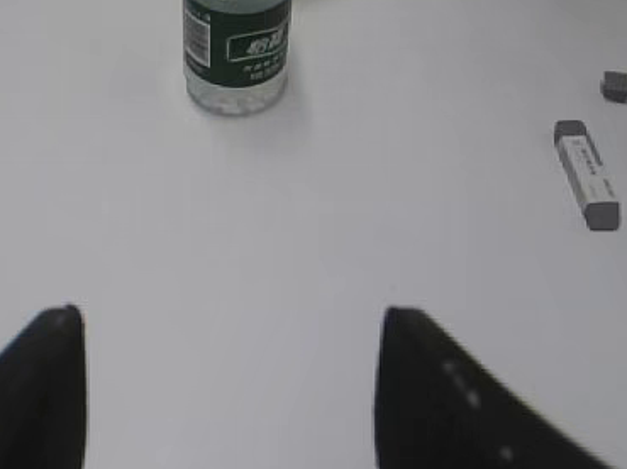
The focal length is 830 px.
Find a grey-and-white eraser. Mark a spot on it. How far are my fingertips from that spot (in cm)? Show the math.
Where the fingertips would meet: at (229, 389), depth: about 12.0 cm
Grey-and-white eraser: at (580, 158), depth: about 44.2 cm
Forward = object depth - fingertip depth = 44.2 - 12.0 = 32.2 cm
Right of the fingertips: about 19.2 cm
Down from the fingertips: about -2.8 cm
Distance = sqrt(forward^2 + right^2 + down^2) = sqrt(32.2^2 + 19.2^2 + (-2.8)^2) = 37.6 cm
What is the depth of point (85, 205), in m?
0.434
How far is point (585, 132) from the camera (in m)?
0.453
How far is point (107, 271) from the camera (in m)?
0.407
